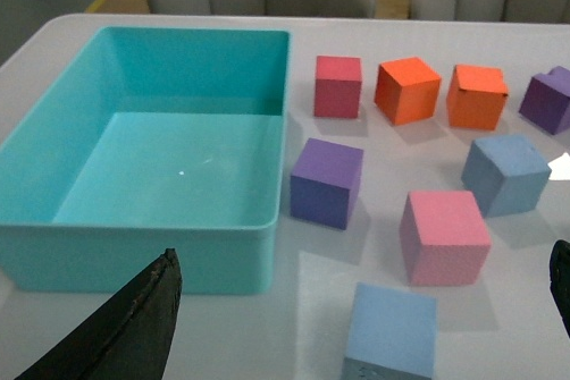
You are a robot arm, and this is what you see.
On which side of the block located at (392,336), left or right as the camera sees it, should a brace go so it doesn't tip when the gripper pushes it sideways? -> Right.
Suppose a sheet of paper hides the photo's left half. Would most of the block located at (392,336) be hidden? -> No.
